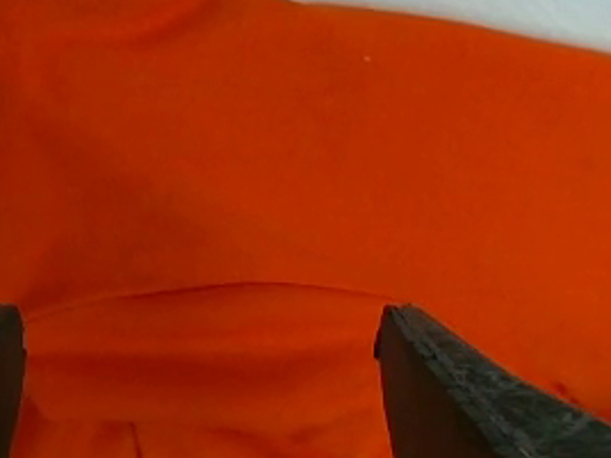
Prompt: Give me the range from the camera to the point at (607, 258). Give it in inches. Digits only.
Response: 13.0

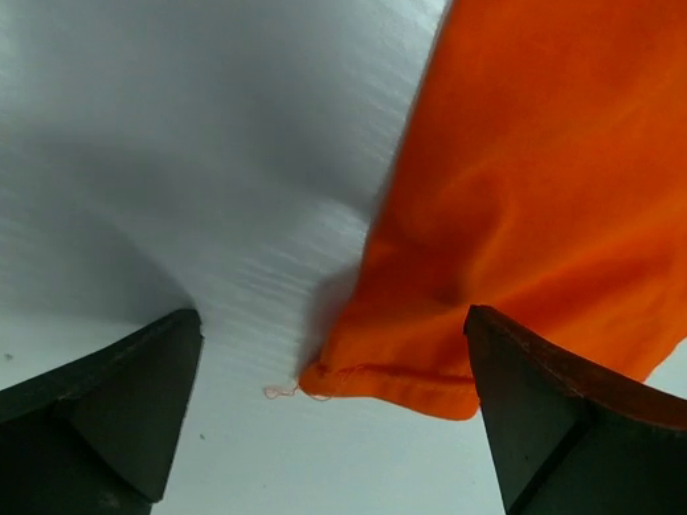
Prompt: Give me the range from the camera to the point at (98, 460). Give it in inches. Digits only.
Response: 3.4

